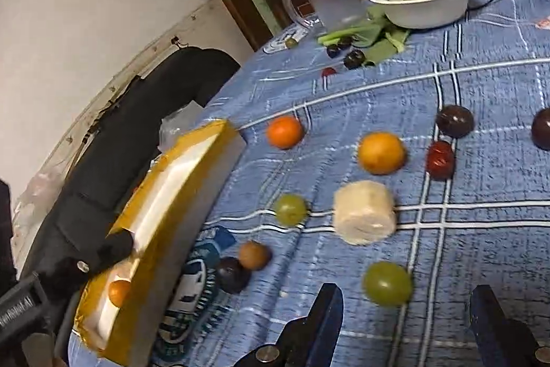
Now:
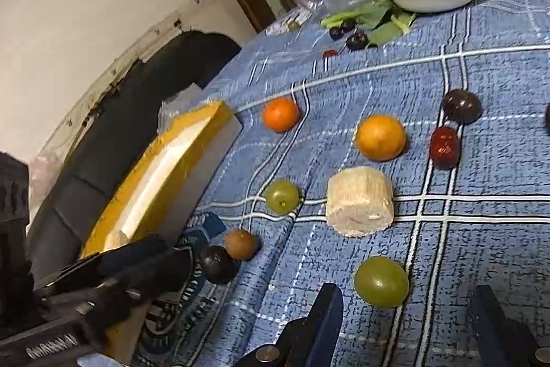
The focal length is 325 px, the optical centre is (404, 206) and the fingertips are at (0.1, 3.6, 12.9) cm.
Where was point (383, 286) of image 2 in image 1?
[389, 288]
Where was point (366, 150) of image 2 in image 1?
[367, 165]
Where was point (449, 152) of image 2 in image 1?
[445, 165]
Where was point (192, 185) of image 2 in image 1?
[201, 200]
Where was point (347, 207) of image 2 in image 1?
[352, 218]
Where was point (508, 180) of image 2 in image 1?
[499, 188]
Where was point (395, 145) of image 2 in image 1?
[394, 159]
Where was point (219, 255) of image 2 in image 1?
[232, 266]
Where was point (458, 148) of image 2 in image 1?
[453, 160]
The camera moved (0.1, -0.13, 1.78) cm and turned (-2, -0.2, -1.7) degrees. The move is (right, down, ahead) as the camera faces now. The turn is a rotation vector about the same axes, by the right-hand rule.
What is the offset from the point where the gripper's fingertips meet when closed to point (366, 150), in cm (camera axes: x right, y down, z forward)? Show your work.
Match in image 1: (367, 165)
Lens distortion: small
Corrected for the turn = (367, 165) rotated by (2, 0.2, 1.7) degrees = (369, 152)
Parallax in x = 369 - 366 = 3 px, too small to triangulate
Estimated depth ≈ 21.0 cm
Right of the camera = (x - centre x) × depth / focal length = (366 - 404) × 21.0 / 325 = -2.5 cm
Down from the camera = (y - centre y) × depth / focal length = (150 - 206) × 21.0 / 325 = -3.6 cm
Offset = (right, down, depth) - fingertips = (-2.5, -3.6, 21.0) - (0.1, 3.6, 12.9) = (-2.6, -7.2, 8.1) cm
Is that point where the fingertips would close? no
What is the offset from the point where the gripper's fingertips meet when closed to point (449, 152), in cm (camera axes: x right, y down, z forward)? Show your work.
Match in image 1: (445, 165)
Lens distortion: small
Corrected for the turn = (445, 165) rotated by (2, 0.2, 1.7) degrees = (448, 155)
Parallax in y = 155 - 152 = 3 px, too small to triangulate
Estimated depth ≈ 18.6 cm
Right of the camera = (x - centre x) × depth / focal length = (449 - 404) × 18.6 / 325 = 2.6 cm
Down from the camera = (y - centre y) × depth / focal length = (152 - 206) × 18.6 / 325 = -3.1 cm
Offset = (right, down, depth) - fingertips = (2.6, -3.1, 18.6) - (0.1, 3.6, 12.9) = (2.5, -6.7, 5.7) cm
Is that point where the fingertips would close? no
